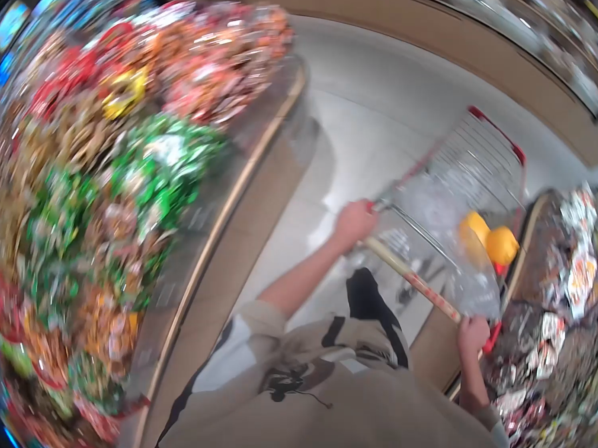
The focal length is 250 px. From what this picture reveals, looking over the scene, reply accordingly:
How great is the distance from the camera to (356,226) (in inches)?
19.90

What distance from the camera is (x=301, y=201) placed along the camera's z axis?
1480mm

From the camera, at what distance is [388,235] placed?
150.4 centimetres

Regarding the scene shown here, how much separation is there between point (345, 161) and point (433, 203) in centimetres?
99.2

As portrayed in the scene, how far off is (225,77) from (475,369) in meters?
1.029

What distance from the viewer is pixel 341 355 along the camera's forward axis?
344 millimetres

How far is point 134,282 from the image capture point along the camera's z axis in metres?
0.557

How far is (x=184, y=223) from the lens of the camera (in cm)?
67.0

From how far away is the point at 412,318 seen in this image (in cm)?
142.5

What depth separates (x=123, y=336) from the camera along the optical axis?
562 mm

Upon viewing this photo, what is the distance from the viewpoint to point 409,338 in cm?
152.1

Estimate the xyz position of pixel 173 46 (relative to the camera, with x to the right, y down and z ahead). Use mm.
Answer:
(-399, -556, 546)

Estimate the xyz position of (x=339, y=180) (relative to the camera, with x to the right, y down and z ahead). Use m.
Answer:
(0.263, -0.284, 1.564)

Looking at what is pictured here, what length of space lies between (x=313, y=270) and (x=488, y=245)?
584mm

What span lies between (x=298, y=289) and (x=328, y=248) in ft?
0.326

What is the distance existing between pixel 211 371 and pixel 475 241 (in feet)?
2.101

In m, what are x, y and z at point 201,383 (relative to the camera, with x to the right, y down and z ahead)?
(-0.122, 0.199, 0.242)

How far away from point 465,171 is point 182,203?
1.199 metres
